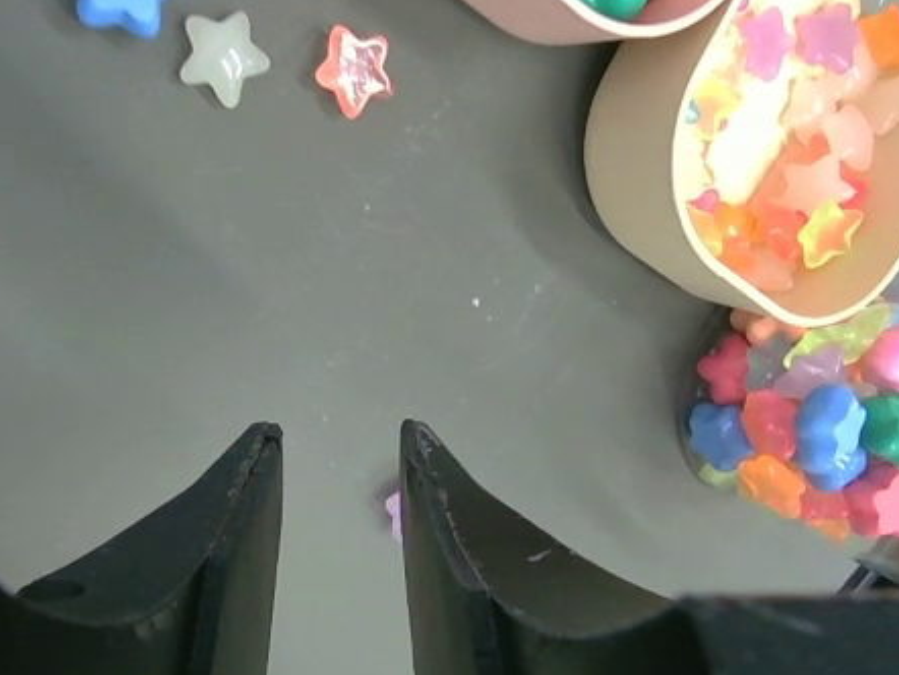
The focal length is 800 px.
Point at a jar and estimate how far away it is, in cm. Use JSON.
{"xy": [836, 425], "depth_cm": 22.6}
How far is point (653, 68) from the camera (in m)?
0.203
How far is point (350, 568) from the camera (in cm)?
24.0
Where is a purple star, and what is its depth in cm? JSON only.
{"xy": [826, 33], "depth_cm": 24.5}
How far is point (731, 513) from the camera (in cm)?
29.6
